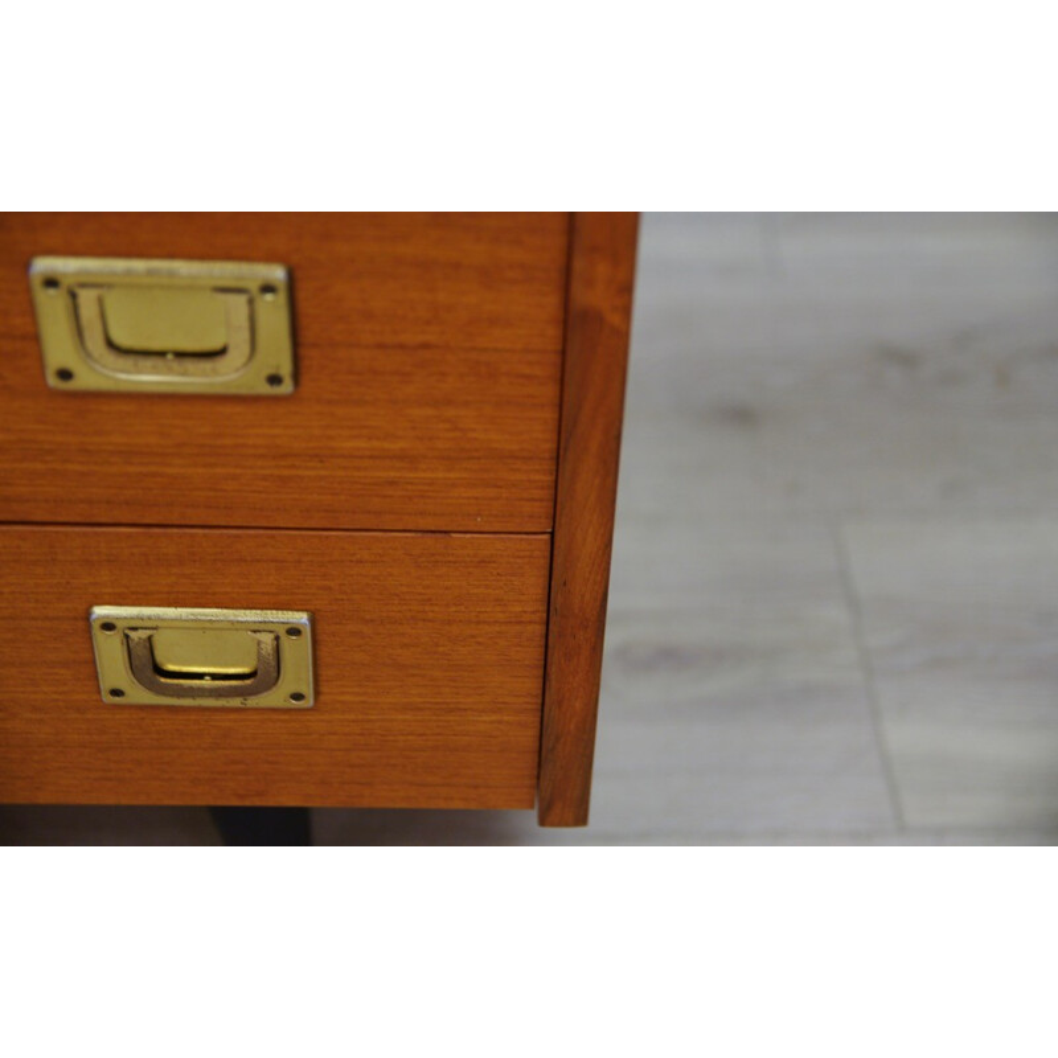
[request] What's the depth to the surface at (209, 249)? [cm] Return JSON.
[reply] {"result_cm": 72.0}
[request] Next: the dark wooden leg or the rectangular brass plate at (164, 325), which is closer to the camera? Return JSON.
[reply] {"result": "rectangular brass plate"}
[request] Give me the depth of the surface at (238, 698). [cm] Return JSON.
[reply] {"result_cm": 82.3}
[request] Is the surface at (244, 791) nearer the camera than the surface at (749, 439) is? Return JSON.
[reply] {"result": true}
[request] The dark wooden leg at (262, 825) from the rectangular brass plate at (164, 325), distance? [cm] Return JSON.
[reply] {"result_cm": 35.3}
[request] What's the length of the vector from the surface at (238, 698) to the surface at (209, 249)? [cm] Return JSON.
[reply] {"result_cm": 19.0}
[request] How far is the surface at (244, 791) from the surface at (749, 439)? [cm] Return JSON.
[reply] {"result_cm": 59.7}
